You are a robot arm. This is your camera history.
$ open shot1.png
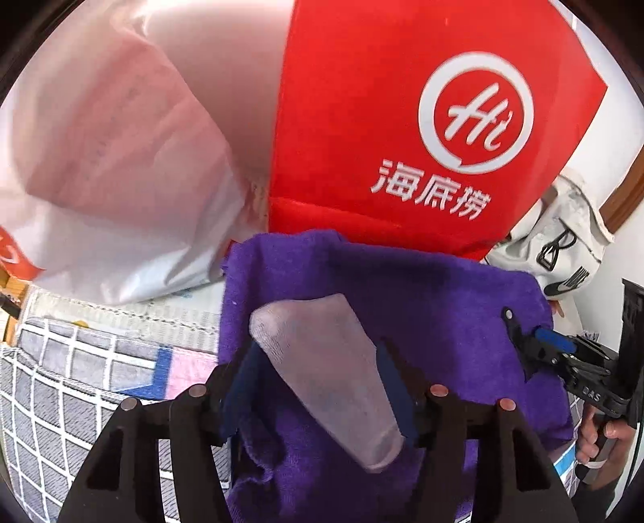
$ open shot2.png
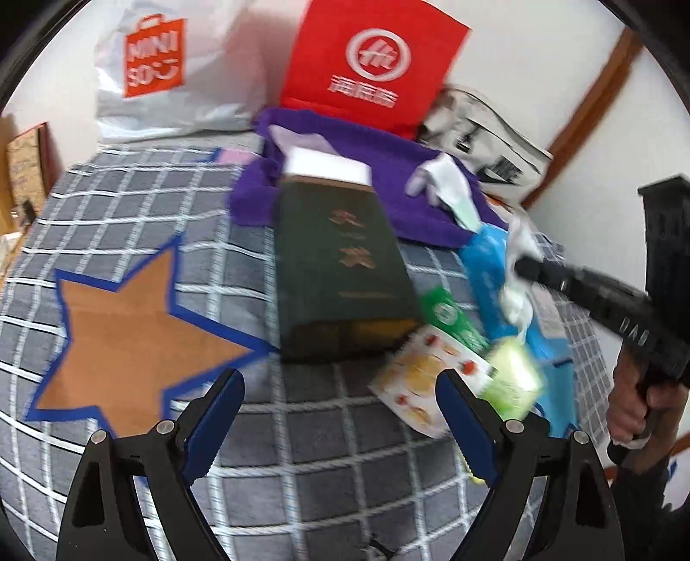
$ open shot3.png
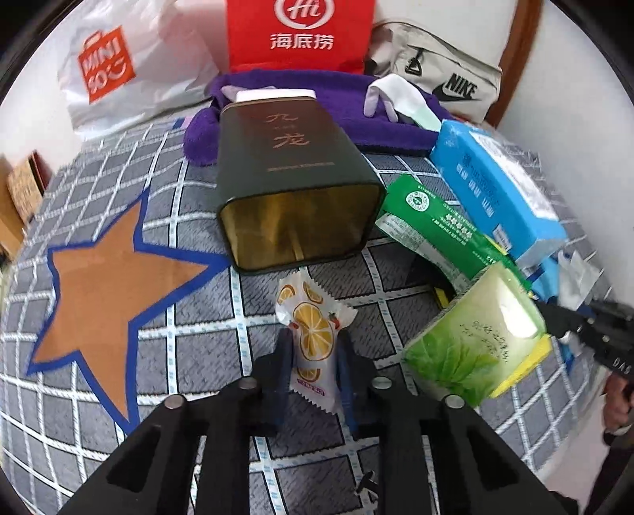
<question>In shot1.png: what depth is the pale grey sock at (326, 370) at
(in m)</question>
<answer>roughly 0.140 meters</answer>
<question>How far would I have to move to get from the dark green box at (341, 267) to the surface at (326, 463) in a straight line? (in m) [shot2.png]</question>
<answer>roughly 0.117 meters</answer>
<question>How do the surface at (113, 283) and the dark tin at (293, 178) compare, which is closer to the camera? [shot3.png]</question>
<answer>the dark tin at (293, 178)</answer>
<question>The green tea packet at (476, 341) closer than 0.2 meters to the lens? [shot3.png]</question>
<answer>yes</answer>
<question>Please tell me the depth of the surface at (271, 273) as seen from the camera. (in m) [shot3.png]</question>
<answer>roughly 0.144 meters</answer>
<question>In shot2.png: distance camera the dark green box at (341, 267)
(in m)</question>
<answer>roughly 0.141 meters</answer>
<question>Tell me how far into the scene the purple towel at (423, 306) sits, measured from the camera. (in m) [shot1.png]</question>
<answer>roughly 0.202 meters</answer>
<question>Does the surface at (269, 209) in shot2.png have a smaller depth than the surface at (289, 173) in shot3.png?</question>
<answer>no</answer>
